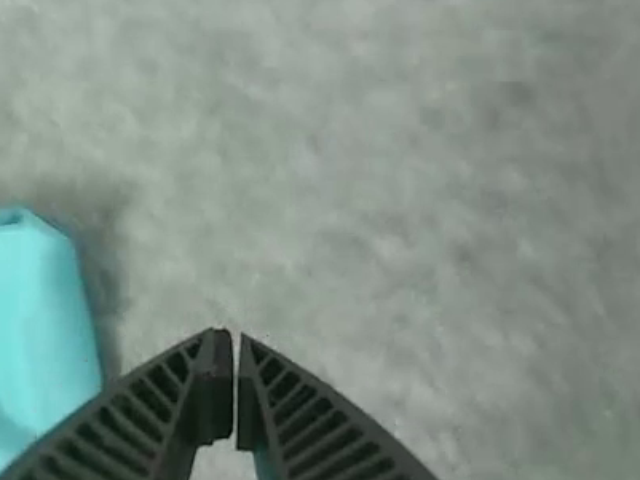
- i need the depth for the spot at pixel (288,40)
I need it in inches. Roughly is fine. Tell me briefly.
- 12 inches or so.
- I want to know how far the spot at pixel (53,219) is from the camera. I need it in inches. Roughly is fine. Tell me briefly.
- Close to 12 inches.
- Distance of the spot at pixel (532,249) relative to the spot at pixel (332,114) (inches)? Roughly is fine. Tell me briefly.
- Somewhere around 4 inches.
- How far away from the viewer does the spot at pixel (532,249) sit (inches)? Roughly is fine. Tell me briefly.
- Estimated at 11 inches.
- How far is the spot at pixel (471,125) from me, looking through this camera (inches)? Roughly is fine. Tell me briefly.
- About 12 inches from the camera.
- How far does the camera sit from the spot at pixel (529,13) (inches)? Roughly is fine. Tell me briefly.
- Roughly 12 inches from the viewpoint.
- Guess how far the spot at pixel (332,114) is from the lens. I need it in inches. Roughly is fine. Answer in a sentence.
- I'd estimate 12 inches.
